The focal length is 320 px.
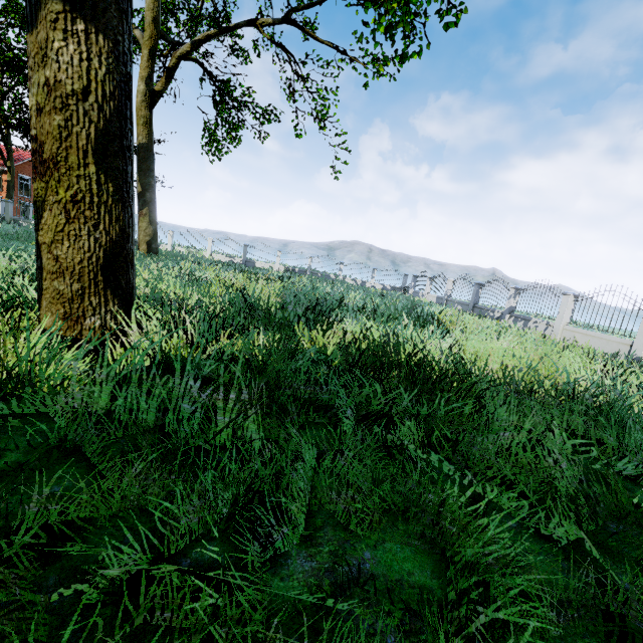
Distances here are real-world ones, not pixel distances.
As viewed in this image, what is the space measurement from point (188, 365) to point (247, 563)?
1700mm

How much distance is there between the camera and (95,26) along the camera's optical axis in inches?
117

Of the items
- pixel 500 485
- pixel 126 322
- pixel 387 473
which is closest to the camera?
pixel 387 473

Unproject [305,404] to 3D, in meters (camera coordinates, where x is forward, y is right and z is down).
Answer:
(3.52, -0.17, 0.91)

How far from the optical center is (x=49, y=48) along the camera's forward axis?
2896mm

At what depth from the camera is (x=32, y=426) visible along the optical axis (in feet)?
7.84

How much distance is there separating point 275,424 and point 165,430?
2.95 ft

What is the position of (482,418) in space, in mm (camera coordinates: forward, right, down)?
(3275, 1643, 988)

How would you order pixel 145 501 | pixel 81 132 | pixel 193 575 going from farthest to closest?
pixel 81 132 → pixel 145 501 → pixel 193 575

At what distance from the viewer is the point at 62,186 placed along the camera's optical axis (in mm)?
3201

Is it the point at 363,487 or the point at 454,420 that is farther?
the point at 454,420

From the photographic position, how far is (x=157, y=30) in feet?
59.7

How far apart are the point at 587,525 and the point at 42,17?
606 centimetres

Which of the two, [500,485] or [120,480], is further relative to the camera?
[500,485]

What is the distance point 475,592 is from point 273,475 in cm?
135

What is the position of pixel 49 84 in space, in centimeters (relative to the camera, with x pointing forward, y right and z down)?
(297, -251, -219)

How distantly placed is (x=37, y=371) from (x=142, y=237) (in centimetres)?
2007

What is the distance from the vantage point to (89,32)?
296cm

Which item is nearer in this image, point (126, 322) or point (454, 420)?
point (454, 420)

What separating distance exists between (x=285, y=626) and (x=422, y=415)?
100 inches

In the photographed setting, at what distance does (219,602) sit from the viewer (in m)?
1.34

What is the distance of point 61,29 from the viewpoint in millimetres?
2867

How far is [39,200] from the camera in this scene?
329cm
